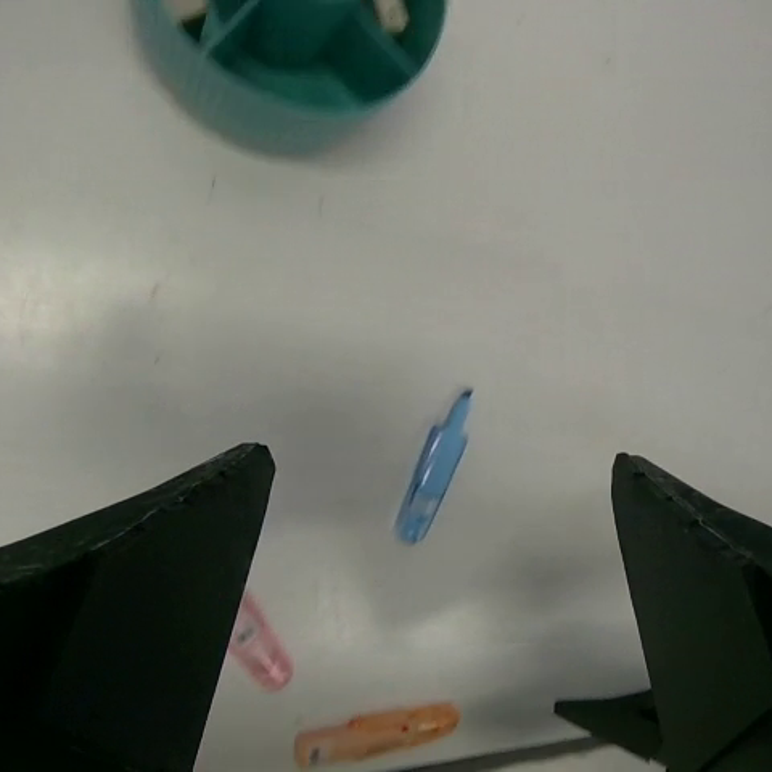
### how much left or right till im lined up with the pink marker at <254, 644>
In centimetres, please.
With respect to the gripper tips, the lateral displacement of the pink marker at <254, 644> is 12.3 centimetres left.

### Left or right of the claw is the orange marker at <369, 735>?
Relative to the gripper, the orange marker at <369, 735> is on the left.

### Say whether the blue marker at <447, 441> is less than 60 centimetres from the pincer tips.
Yes

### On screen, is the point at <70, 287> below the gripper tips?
No.

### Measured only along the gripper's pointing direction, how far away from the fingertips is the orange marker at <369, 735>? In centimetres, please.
The approach-axis offset between the TCP and the orange marker at <369, 735> is 1.0 centimetres.

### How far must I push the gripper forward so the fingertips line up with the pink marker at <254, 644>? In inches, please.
The axial distance from the jaws to the pink marker at <254, 644> is 1.7 inches.

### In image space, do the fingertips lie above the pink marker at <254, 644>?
Yes.

